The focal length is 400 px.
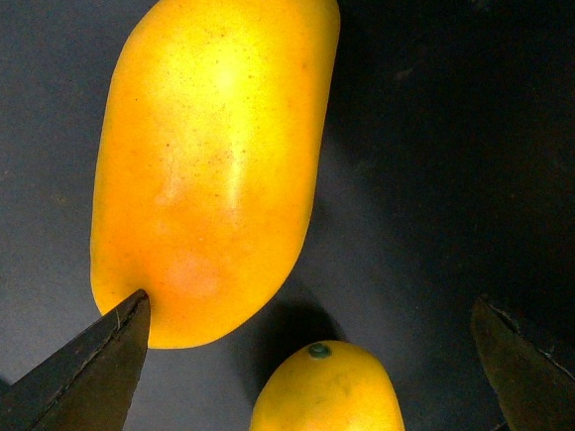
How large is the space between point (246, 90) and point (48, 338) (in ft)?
0.425

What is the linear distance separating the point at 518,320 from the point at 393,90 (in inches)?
3.62

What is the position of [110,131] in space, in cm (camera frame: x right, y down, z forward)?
(-4.4, -2.1, 9.7)

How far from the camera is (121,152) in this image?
0.094m

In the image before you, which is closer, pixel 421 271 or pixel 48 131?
pixel 48 131

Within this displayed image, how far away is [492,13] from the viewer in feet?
0.487

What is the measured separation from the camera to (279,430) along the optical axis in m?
0.130

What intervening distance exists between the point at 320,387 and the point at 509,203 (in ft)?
0.376

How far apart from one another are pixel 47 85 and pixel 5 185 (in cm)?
3.7

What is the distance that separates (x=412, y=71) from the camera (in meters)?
0.147

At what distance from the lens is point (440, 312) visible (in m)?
0.184

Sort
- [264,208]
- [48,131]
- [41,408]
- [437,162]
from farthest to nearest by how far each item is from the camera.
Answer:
[437,162] → [48,131] → [264,208] → [41,408]

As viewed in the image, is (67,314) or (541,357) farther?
(67,314)

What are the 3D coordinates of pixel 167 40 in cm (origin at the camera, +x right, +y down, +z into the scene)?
(-2.7, -4.0, 8.8)

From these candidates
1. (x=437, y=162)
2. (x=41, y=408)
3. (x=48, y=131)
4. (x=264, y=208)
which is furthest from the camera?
(x=437, y=162)

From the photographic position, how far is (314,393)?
0.435 ft

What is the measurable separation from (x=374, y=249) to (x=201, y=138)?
100mm

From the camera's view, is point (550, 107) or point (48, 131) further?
point (550, 107)

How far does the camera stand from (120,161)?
0.094 metres

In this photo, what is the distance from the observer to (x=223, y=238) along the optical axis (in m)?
0.094

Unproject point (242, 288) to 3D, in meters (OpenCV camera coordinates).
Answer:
(-0.012, 0.019, 0.101)

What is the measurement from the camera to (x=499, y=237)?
0.179 meters
